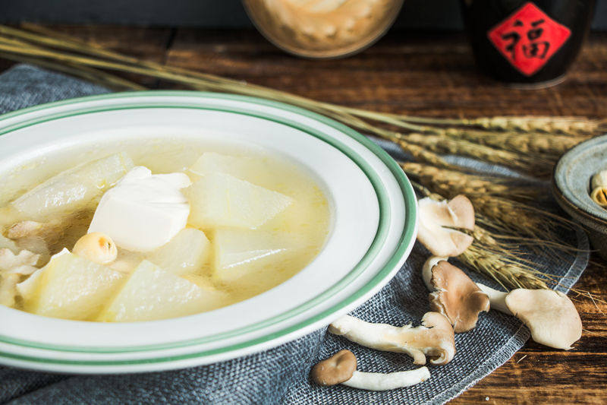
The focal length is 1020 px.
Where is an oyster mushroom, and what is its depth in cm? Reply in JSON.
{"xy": [403, 336], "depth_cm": 44.1}
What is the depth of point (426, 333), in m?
0.43
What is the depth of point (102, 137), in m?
0.52
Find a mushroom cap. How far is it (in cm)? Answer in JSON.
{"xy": [547, 316], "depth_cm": 44.2}
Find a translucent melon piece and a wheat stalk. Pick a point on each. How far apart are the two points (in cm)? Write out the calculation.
Translucent melon piece: pixel (158, 297), depth ≈ 40.4 cm
Wheat stalk: pixel (480, 153), depth ≈ 56.1 cm
Gap in the image plane ≈ 16.8 cm
Depth gap = 56.1 − 40.4 = 15.7 cm
Straight-line distance = √(gap in the image plane² + depth gap²) = √(16.8² + 15.7²) = 23.0 cm
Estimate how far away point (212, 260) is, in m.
0.43
